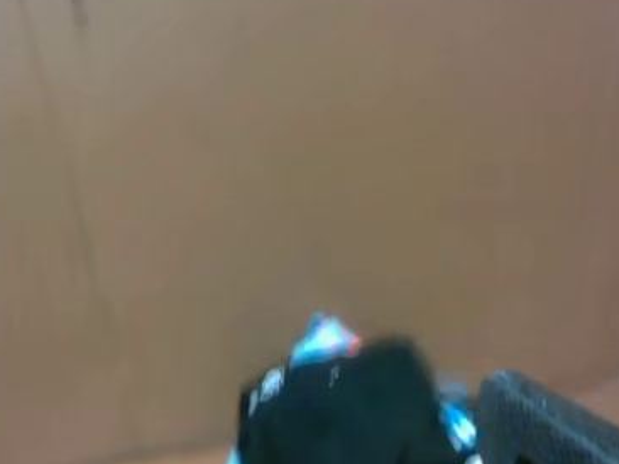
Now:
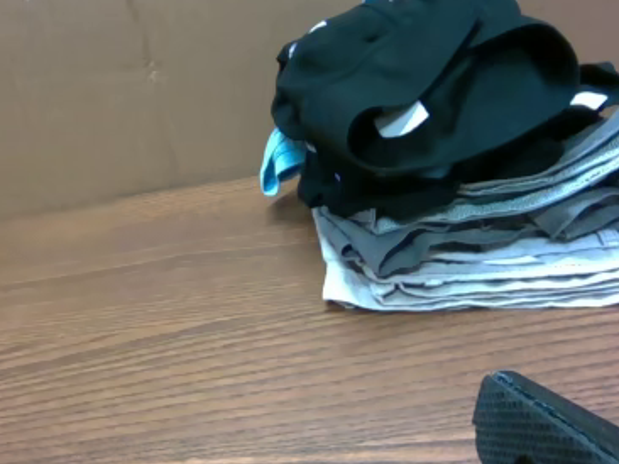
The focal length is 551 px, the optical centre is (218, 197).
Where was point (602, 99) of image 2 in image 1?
out of view
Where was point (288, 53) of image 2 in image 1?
[249, 403]
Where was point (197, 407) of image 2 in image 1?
out of view
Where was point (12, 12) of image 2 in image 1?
[1, 322]
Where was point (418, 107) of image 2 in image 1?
out of view
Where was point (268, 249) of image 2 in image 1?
out of view
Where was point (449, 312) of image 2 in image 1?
out of view
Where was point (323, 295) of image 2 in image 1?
out of view
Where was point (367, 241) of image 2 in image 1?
out of view
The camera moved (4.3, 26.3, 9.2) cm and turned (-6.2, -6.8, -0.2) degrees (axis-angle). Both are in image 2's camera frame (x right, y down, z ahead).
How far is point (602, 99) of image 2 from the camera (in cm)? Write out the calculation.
In image 1: out of view, so can't triangulate
Estimated depth ≈ 40.2 cm
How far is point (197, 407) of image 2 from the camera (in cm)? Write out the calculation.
In image 1: out of view, so can't triangulate
Estimated depth ≈ 34.2 cm
